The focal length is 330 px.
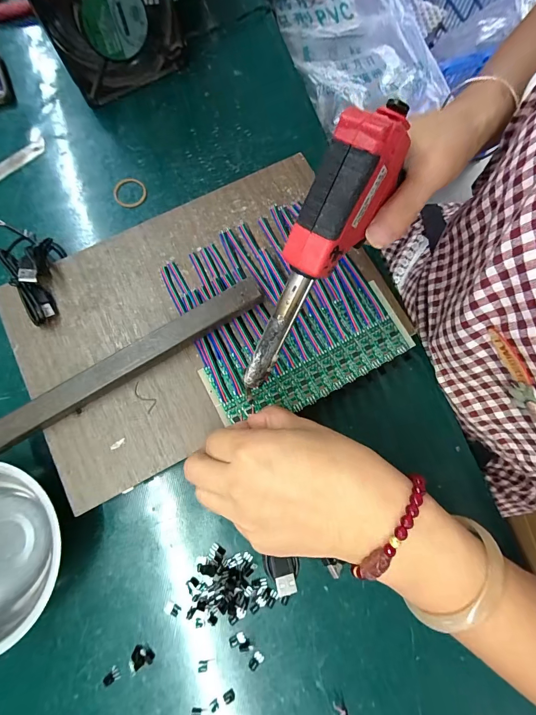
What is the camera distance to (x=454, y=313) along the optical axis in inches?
9.46

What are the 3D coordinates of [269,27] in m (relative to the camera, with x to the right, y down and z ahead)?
(0.002, -0.394, 0.393)

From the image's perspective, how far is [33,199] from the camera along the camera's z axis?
336mm

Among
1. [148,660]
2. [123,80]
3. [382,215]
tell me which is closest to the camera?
[382,215]

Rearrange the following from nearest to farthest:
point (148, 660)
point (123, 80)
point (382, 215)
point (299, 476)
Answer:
point (299, 476) → point (382, 215) → point (148, 660) → point (123, 80)

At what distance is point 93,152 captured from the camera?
13.63 inches

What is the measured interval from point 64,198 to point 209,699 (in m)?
0.455

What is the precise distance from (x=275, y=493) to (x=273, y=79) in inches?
17.24

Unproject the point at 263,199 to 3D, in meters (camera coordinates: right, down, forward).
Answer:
(-0.004, -0.143, 0.300)

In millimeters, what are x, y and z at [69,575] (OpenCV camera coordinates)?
(-157, 173, 266)

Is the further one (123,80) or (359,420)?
(123,80)

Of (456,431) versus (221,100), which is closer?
(456,431)

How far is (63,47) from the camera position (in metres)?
0.327

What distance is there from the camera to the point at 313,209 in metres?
0.177

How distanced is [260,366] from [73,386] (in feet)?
0.475

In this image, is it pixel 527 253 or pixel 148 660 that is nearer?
pixel 527 253

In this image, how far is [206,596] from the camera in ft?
0.848

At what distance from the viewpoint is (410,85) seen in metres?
0.740

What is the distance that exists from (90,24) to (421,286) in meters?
0.396

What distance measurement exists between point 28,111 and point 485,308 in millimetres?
488

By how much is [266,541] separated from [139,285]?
8.68 inches

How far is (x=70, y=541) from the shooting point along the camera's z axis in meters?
0.269

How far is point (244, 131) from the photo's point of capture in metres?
0.354
